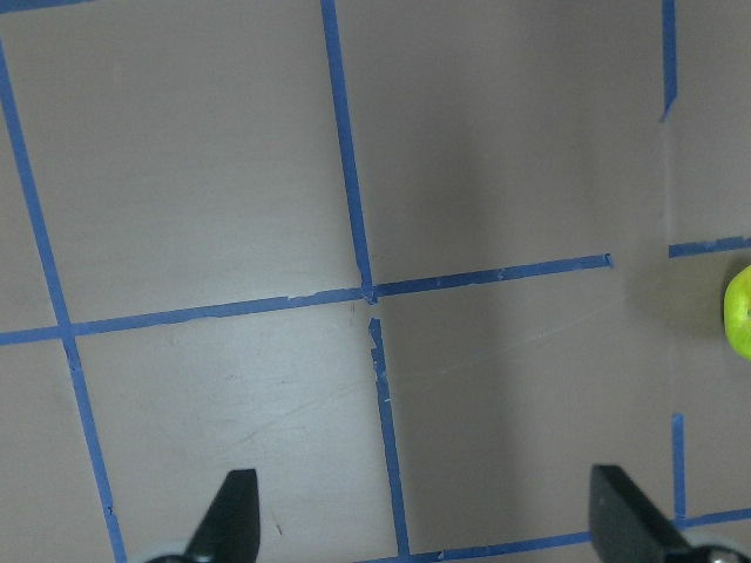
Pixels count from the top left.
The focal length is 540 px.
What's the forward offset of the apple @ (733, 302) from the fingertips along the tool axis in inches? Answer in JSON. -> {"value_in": 10.3}
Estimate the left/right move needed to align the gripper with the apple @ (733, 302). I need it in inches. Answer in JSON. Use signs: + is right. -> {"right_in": 10.1}
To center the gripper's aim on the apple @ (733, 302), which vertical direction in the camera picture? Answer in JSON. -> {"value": "up"}
